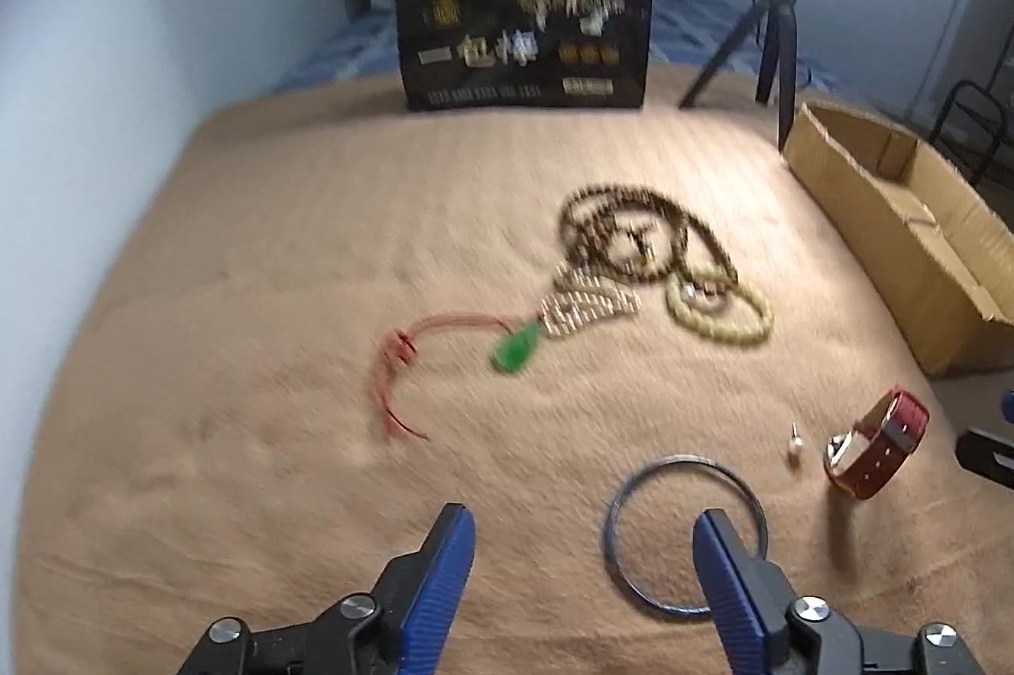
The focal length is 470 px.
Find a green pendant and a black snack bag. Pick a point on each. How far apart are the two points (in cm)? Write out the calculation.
Green pendant: at (515, 350), depth ≈ 23.3 cm
Black snack bag: at (532, 30), depth ≈ 33.6 cm
Gap across the image ≈ 31.4 cm
Depth gap = 33.6 - 23.3 = 10.3 cm
Distance = √(gap across the image² + depth gap²) = √(31.4² + 10.3²) = 33.0 cm
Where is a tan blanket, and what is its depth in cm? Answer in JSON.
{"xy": [214, 463], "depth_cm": 18.8}
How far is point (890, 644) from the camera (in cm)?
6.4
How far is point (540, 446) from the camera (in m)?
0.209
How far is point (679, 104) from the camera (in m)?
0.422
